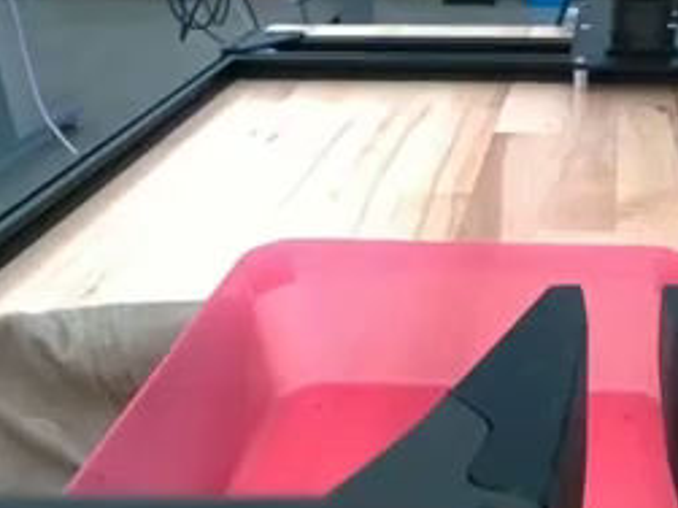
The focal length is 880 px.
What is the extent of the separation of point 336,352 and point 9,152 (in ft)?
11.296

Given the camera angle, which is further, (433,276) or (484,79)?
(484,79)

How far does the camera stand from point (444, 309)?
1.211 feet

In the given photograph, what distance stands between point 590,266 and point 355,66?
0.505 metres

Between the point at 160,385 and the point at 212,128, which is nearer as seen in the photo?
the point at 160,385

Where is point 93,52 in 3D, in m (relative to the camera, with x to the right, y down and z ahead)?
(-1.033, -0.883, 4.072)

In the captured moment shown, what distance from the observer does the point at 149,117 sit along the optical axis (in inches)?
27.91

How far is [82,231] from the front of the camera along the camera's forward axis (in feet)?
1.920

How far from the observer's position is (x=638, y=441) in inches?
13.28

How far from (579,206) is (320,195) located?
171 mm

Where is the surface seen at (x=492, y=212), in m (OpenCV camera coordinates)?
(0.097, -0.026, 0.544)

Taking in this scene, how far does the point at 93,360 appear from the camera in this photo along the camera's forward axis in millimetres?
363

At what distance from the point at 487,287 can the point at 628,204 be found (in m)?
0.216

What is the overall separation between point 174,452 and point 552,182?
1.125 feet

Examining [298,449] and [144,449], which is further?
[298,449]

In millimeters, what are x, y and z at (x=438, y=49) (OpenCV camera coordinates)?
(95, -193, 822)

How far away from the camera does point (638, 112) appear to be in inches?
26.23

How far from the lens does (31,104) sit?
3.692 meters

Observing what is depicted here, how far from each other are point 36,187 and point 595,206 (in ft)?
1.175

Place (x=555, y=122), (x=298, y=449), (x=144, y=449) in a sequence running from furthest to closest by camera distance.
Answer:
(x=555, y=122) → (x=298, y=449) → (x=144, y=449)

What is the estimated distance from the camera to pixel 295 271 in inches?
14.88

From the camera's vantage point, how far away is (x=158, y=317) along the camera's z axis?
372 millimetres

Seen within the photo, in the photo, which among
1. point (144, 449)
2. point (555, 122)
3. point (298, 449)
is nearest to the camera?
point (144, 449)
